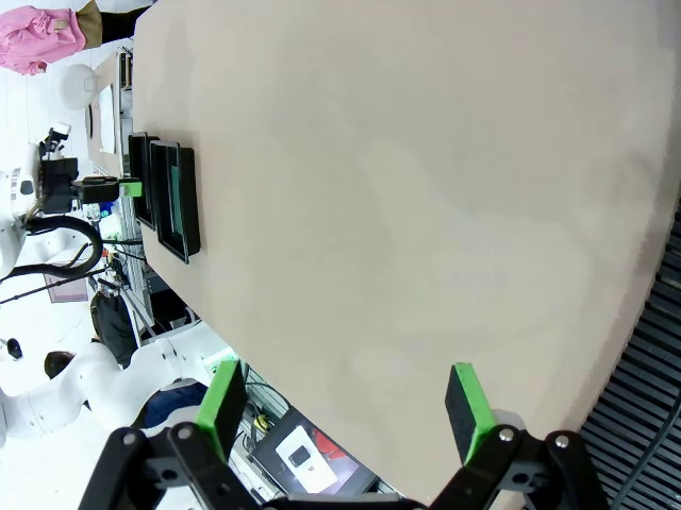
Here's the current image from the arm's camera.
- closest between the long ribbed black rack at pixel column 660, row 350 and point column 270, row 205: the long ribbed black rack at pixel column 660, row 350
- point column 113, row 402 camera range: 69.3cm
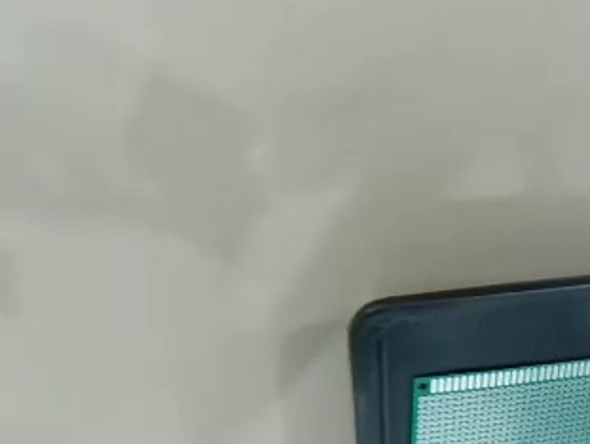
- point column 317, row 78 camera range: 18.4cm
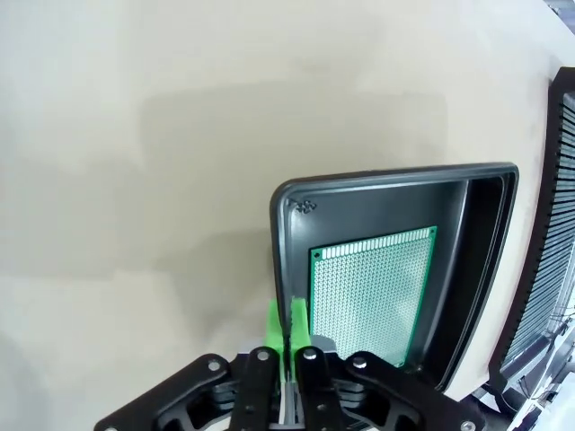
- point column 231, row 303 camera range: 19.3cm
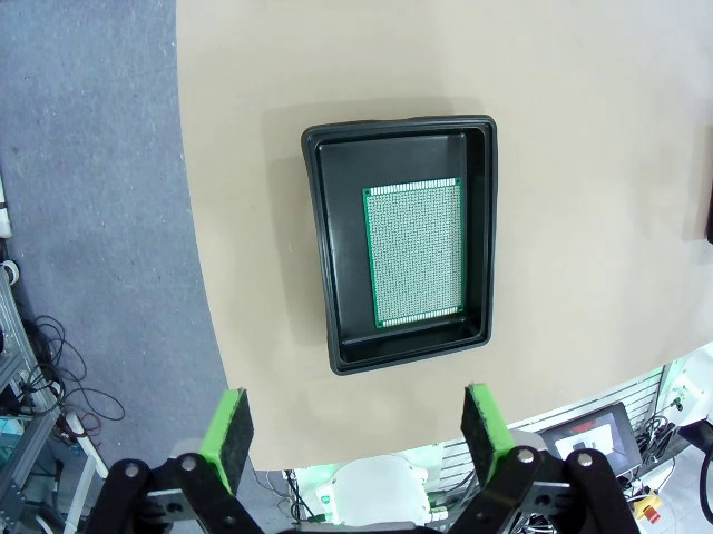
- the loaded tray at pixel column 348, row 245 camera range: 30.7cm
